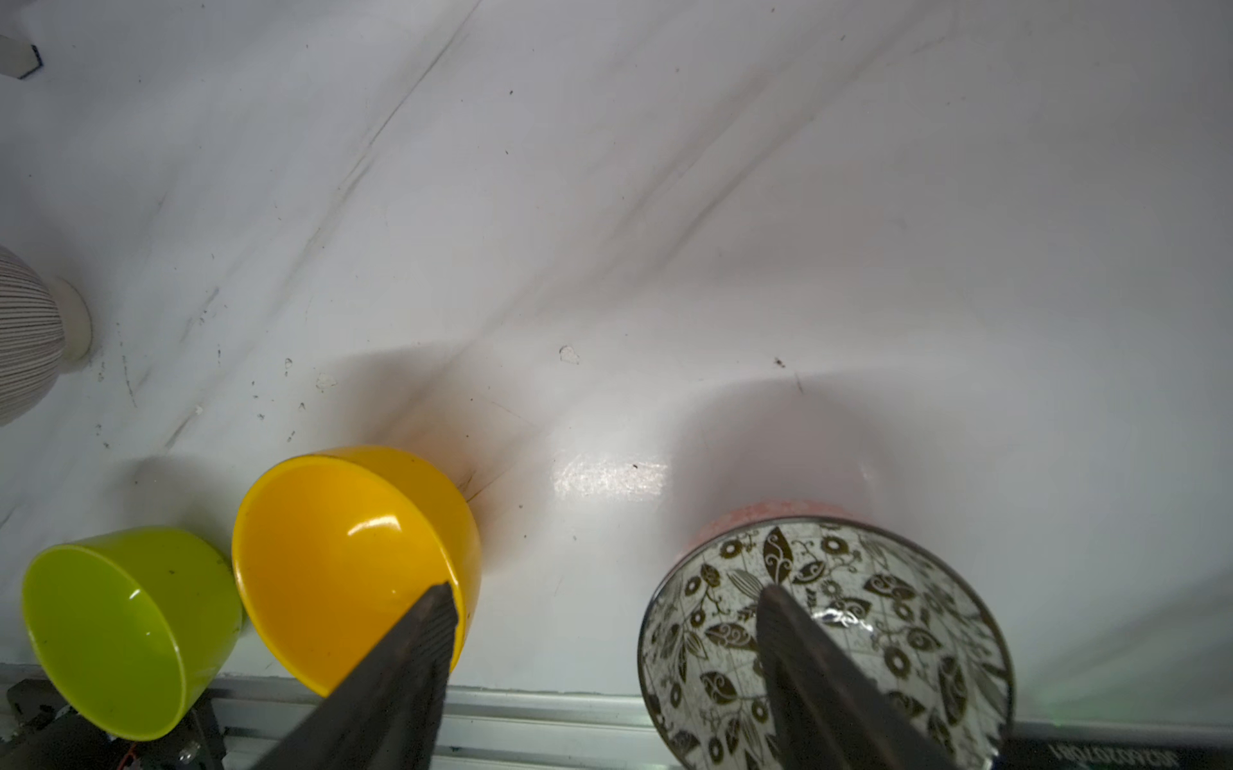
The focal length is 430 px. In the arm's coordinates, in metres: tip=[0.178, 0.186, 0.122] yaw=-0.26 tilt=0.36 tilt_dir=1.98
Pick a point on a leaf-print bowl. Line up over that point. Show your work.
Leaf-print bowl: at (880, 591)
Spot straight below the gripper: (650, 435)
Offset right in the picture ≈ 0.096 m
Offset up in the picture ≈ -0.049 m
Picture right, in the arm's axes = (cos(yaw), sin(yaw)) = (cos(-0.26), sin(-0.26)) = (0.966, -0.257)
Picture up, in the arm's axes = (-sin(yaw), cos(yaw)) = (0.257, 0.966)
Move = offset right × picture right + offset up × picture up = 0.096 × (0.966, -0.257) + (-0.049) × (0.257, 0.966) = (0.080, -0.072) m
New position = tip + move = (0.178, 0.186) + (0.080, -0.072) = (0.258, 0.114) m
Distance to move = √(0.080² + (-0.072)²) = 0.108 m
Lined up already (within 0.02 m)? 0.108 ≥ 0.02, so no
